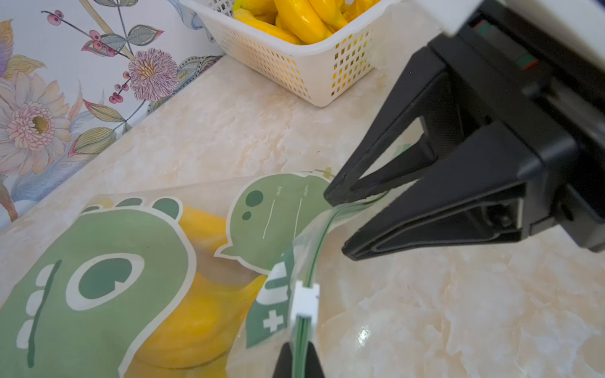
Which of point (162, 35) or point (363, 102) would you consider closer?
point (363, 102)

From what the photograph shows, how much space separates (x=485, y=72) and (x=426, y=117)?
2.7cm

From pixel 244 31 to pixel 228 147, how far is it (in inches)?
5.38

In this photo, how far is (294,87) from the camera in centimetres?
39.4

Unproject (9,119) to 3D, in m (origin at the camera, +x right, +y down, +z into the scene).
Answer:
(-0.394, -0.087, 0.376)

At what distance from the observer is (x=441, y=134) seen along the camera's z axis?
0.133 meters

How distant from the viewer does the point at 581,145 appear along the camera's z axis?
8.4cm

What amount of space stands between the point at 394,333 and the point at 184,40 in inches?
21.31

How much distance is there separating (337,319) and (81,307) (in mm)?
181

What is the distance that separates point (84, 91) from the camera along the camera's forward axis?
429 mm

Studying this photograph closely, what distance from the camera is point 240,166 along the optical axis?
36.6cm

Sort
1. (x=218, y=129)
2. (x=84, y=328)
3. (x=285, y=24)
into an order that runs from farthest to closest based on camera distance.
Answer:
1. (x=218, y=129)
2. (x=285, y=24)
3. (x=84, y=328)

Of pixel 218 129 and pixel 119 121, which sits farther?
pixel 119 121

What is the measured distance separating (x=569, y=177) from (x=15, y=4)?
0.541m

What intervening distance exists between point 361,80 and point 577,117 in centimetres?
35.6

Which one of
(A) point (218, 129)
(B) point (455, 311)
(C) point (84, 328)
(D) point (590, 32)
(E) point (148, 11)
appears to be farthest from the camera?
(E) point (148, 11)

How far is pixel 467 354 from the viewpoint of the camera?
208 millimetres

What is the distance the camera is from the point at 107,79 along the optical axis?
0.446 m

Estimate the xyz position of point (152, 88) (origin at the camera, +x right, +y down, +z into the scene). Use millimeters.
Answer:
(-267, -166, 504)

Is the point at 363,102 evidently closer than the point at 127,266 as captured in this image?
No

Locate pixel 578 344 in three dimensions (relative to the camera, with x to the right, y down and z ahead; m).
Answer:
(0.196, 0.104, 0.200)

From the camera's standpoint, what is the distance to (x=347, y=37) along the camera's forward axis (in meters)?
0.300

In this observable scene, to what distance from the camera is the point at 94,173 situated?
41.8cm
